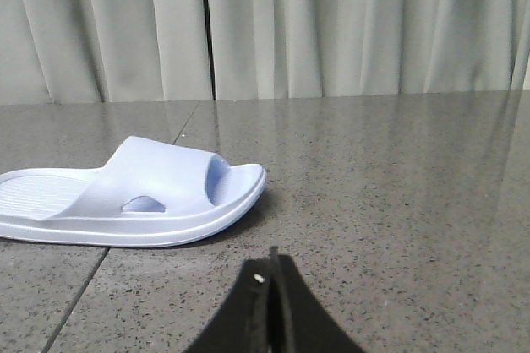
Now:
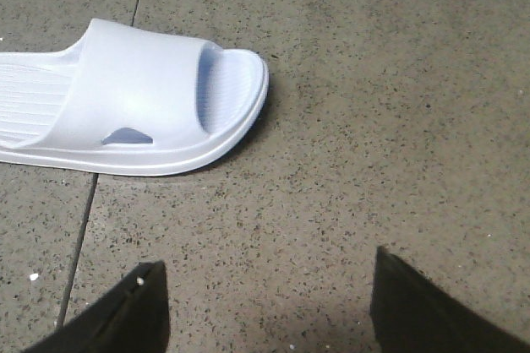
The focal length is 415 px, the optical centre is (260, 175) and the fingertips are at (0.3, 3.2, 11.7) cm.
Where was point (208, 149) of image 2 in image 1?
[213, 218]
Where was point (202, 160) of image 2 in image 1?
[207, 229]
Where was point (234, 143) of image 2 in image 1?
[237, 216]
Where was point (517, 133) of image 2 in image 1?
[491, 218]
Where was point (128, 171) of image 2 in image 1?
[138, 240]
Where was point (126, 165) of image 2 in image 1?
[137, 233]
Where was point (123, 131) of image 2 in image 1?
[141, 199]
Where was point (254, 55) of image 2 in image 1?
[255, 165]
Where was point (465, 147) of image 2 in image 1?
[446, 226]
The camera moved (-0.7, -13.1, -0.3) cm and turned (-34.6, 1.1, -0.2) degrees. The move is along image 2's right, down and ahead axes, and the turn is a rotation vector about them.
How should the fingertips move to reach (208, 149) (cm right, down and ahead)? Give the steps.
In image 1: (213, 218)
Lens distortion: small
Without the rotation = (213, 218) rotated by (34.6, -1.1, 0.2) degrees = (198, -53)
Disparity in y = -53 − 149 = -202 px
Pixels from centre = -53 − 175 = -228 px
Depth = (focal length × move down − pixels from centre × move ahead) / disparity = (415 × (-13.1) − (-228) × (-0.3)) / (-202) = (-5436.5 − 68.4) / (-202) = -5504.9 / (-202) = 27.3 cm
Right of the camera = (x − centre x) × depth / focal length = (208 − 260) × 27.3 / 415 = -3.4 cm
Down from the camera = (y − centre y) × depth / focal length = (149 − 175) × 27.3 / 415 = -1.7 cm
From the fingertips = (right, down, depth) − fingertips = (-3.4, -1.7, 27.3) − (0.3, 3.2, 11.7) = (-3.7, -4.9, 15.6) cm
If I closed now, would that point be between the fingertips? no
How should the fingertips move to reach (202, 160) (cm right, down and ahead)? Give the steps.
In image 1: (207, 229)
Lens distortion: small
Without the rotation = (207, 229) rotated by (34.6, -1.1, 0.2) degrees = (192, -39)
Disparity in y = -39 − 160 = -199 px
Pixels from centre = -39 − 175 = -214 px
Depth = (focal length × move down − pixels from centre × move ahead) / disparity = (415 × (-13.1) − (-214) × (-0.3)) / (-199) = (-5436.5 − 64.2) / (-199) = -5500.7 / (-199) = 27.6 cm
Right of the camera = (x − centre x) × depth / focal length = (202 − 260) × 27.6 / 415 = -3.9 cm
Down from the camera = (y − centre y) × depth / focal length = (160 − 175) × 27.6 / 415 = -1.0 cm
From the fingertips = (right, down, depth) − fingertips = (-3.9, -1.0, 27.6) − (0.3, 3.2, 11.7) = (-4.2, -4.2, 15.9) cm
If I closed now, would that point be between the fingertips? no
